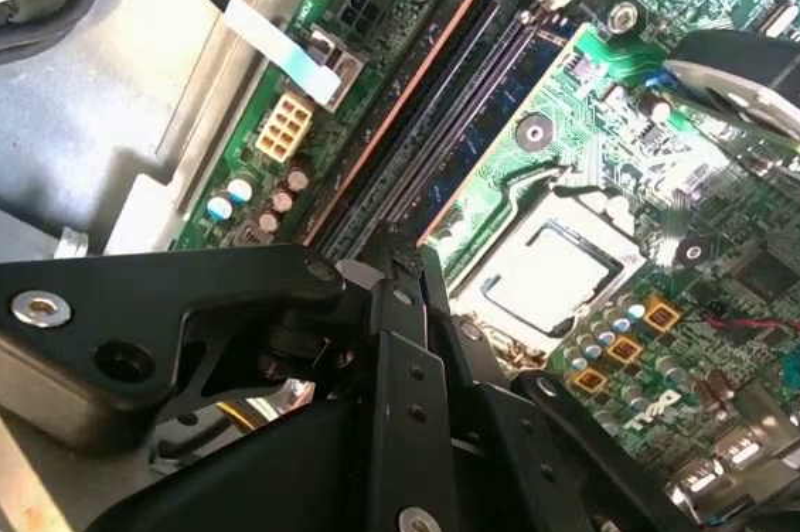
The vertical direction in the picture that takes the motherboard at [601, 126] to the square silver processor at [562, 261] is down.
To reach the horizontal middle of the picture, the square silver processor at [562, 261] must slide left.
